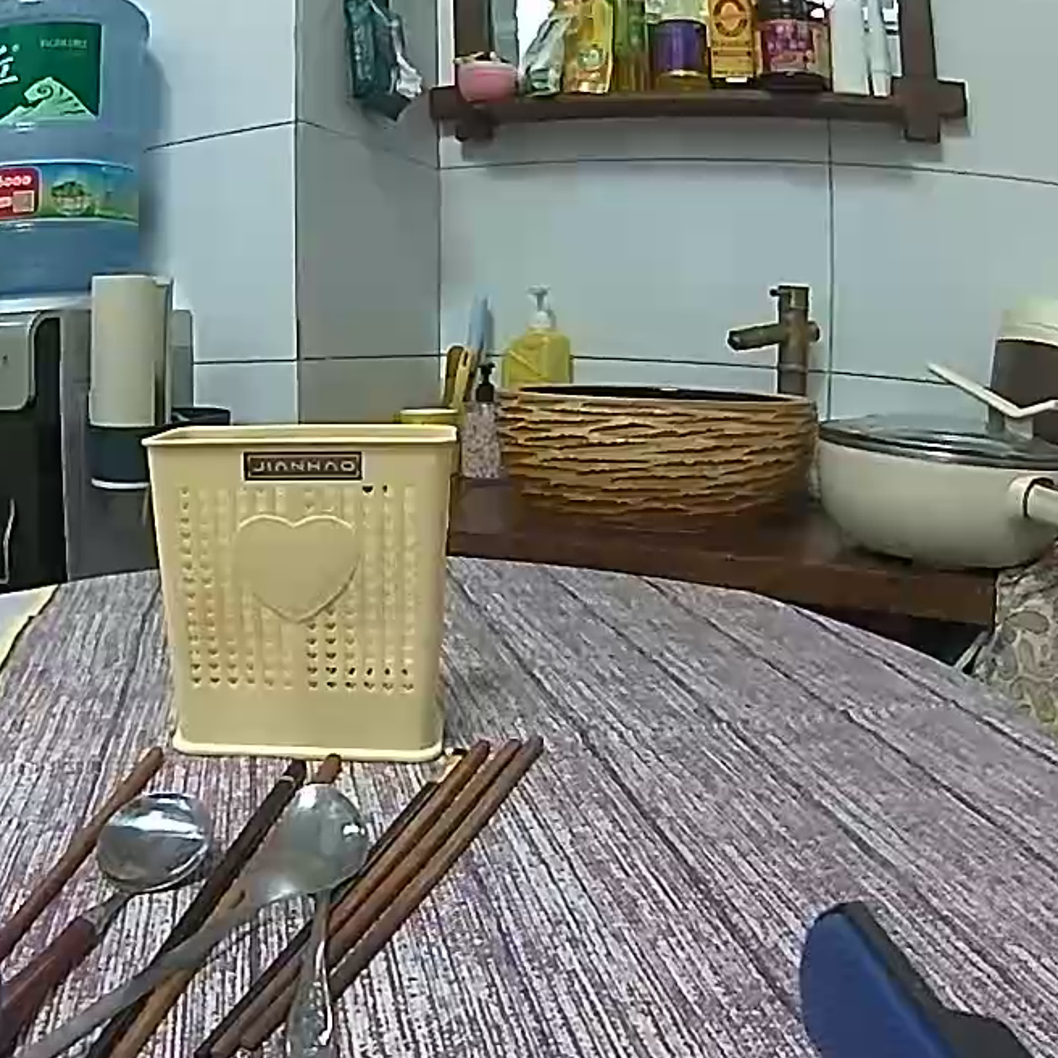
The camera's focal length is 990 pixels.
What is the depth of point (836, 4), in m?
1.010
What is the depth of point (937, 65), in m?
1.038
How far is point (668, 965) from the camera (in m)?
0.305
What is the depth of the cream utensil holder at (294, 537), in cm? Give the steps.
True size ~ 13.1 cm
Edge pixels: (161, 586), (443, 594)
Size in pixels = sqrt((443 - 161)**2 + (594 - 586)**2) = 282 px
Depth = focal length * true size / size in pixels = 990 * 13.1 / 282 = 46.0 cm
